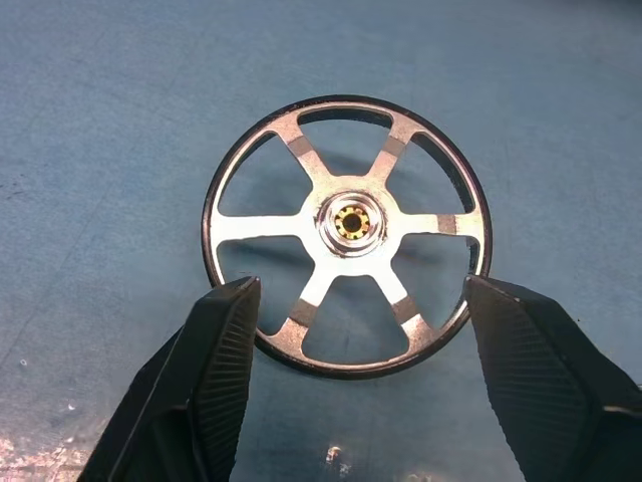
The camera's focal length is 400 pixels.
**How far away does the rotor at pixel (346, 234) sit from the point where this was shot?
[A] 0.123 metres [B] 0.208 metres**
[A]

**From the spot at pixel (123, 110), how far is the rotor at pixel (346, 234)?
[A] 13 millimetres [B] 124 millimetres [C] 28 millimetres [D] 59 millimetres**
[B]

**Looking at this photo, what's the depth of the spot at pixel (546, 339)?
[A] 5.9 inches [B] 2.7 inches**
[B]

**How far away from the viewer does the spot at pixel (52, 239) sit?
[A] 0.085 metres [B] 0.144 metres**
[B]

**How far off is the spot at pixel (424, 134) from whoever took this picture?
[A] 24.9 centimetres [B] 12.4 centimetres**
[B]

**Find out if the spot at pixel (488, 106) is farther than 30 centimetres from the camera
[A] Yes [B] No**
[B]

